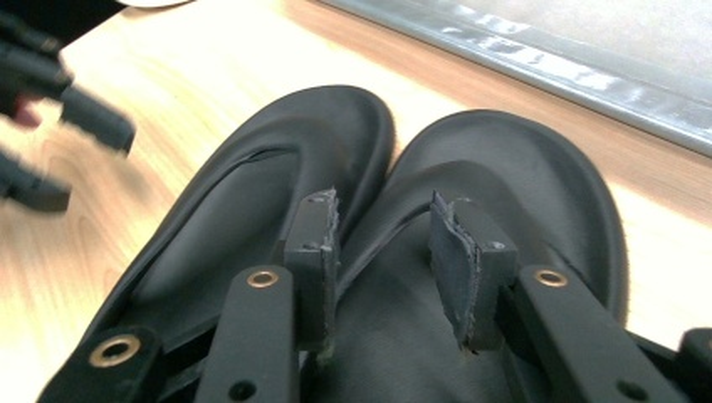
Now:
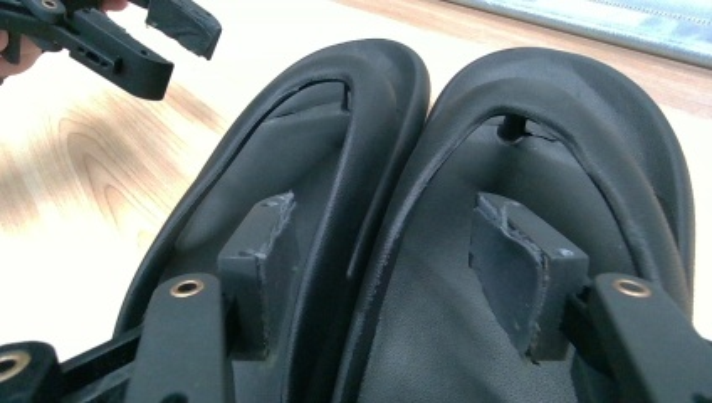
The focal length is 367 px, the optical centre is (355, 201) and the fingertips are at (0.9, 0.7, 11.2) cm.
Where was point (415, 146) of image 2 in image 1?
[368, 210]
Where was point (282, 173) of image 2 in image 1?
[237, 231]
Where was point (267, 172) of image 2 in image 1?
[224, 228]
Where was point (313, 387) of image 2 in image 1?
out of view
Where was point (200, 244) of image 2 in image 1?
[157, 296]
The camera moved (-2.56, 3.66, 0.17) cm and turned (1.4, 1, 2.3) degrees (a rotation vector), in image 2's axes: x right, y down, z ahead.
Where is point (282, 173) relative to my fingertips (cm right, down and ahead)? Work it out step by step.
Same point in image 1: (237, 231)
Lens distortion: small
With the camera's turn undone = (237, 231) rotated by (-1.4, -1, -2.3) degrees = (231, 245)
Shift in y = 245 - 173 = 72 px
Pixels from centre = 245 - 201 = 44 px
Depth = (focal length · move down - pixels from centre · move ahead) / shift = (367 · 3.66 - 44 · 0.17) / 72 = (1343.22 - 7.48) / 72 = 1335.74 / 72 = 18.6 cm
Right of the camera = (x - centre x) · depth / focal length = (282 - 355) · 18.6 / 367 = -3.7 cm
Down from the camera = (y - centre y) · depth / focal length = (173 - 201) · 18.6 / 367 = -1.4 cm
From the fingertips = (right, down, depth) - fingertips = (-3.7, -1.4, 18.6) - (0.9, 0.7, 11.2) = (-4.6, -2.1, 7.4) cm
Between the fingers? no
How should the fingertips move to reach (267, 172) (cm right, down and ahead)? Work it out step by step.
Same point in image 1: (224, 228)
Lens distortion: small
With the camera's turn undone = (224, 228) rotated by (-1.4, -1, -2.3) degrees = (218, 243)
Shift in y = 243 - 172 = 71 px
Pixels from centre = 243 - 201 = 42 px
Depth = (focal length · move down - pixels from centre · move ahead) / shift = (367 · 3.66 - 42 · 0.17) / 71 = (1343.22 - 7.14) / 71 = 1336.08 / 71 = 18.8 cm
Right of the camera = (x - centre x) · depth / focal length = (267 - 355) · 18.8 / 367 = -4.5 cm
Down from the camera = (y - centre y) · depth / focal length = (172 - 201) · 18.8 / 367 = -1.5 cm
From the fingertips = (right, down, depth) - fingertips = (-4.5, -1.5, 18.8) - (0.9, 0.7, 11.2) = (-5.4, -2.2, 7.6) cm
Between the fingers? no
